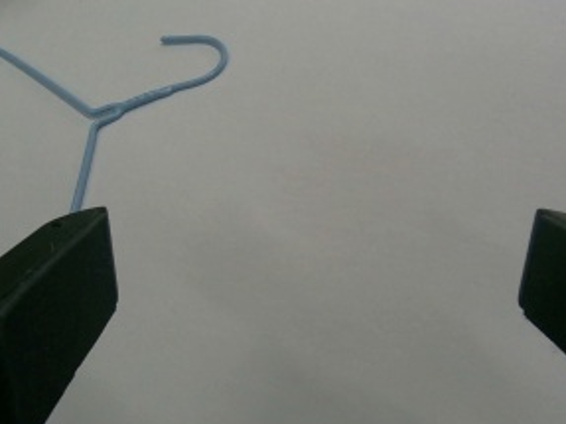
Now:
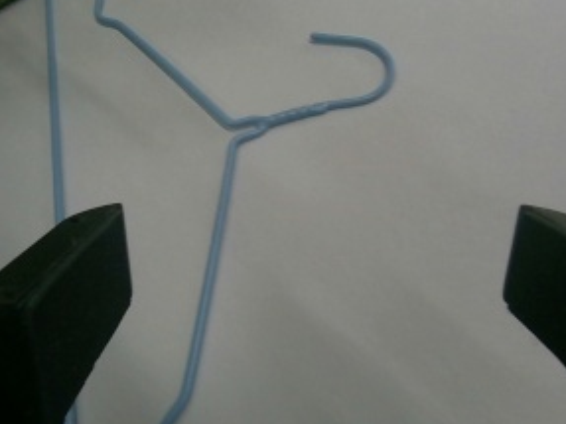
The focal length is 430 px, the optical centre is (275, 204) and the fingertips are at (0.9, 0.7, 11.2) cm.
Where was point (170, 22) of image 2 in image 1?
[46, 44]
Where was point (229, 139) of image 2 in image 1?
[90, 125]
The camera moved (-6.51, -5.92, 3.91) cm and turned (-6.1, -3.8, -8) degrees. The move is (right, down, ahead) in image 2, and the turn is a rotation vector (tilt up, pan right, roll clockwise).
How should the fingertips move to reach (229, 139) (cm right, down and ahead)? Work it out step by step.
Same point in image 1: (90, 125)
Lens distortion: small
Corrected for the turn = (90, 125) rotated by (6.1, 3.8, 8) degrees = (134, 56)
Parallax in x = 134 − 229 = -95 px
Pixels from centre = 134 − 275 = -141 px
Depth = (focal length × move right − pixels from centre × move ahead) ÷ parallax = (430 × (-6.51) − (-141) × 3.91) ÷ (-95) = (-2799.3 − (-551.31)) ÷ (-95) = -2247.99 ÷ (-95) = 23.7 cm
Right of the camera = (x − centre x) × depth ÷ focal length = (229 − 275) × 23.7 ÷ 430 = -2.5 cm
Down from the camera = (y − centre y) × depth ÷ focal length = (139 − 204) × 23.7 ÷ 430 = -3.6 cm
From the fingertips = (right, down, depth) − fingertips = (-2.5, -3.6, 23.7) − (0.9, 0.7, 11.2) = (-3.4, -4.3, 12.5) cm
Would the fingertips close on that exact spot? no
